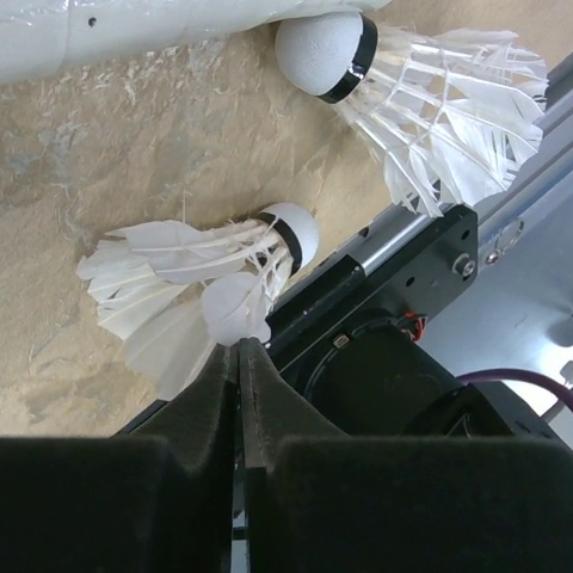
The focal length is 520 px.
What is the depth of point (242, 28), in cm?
11.9
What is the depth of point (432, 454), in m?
0.03
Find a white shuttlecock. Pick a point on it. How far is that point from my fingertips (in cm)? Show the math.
Where the fingertips would meet: pixel (239, 348), depth ≈ 15.0 cm
White shuttlecock: pixel (437, 96), depth ≈ 15.7 cm
Ahead = object depth - fingertip depth = 15.7 - 15.0 = 0.7 cm
Right of the fingertips ≈ 6.0 cm
Down from the fingertips ≈ -7.6 cm
Distance = sqrt(ahead^2 + right^2 + down^2) = sqrt(0.7^2 + 6.0^2 + (-7.6)^2) = 9.7 cm
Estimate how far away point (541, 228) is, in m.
0.34
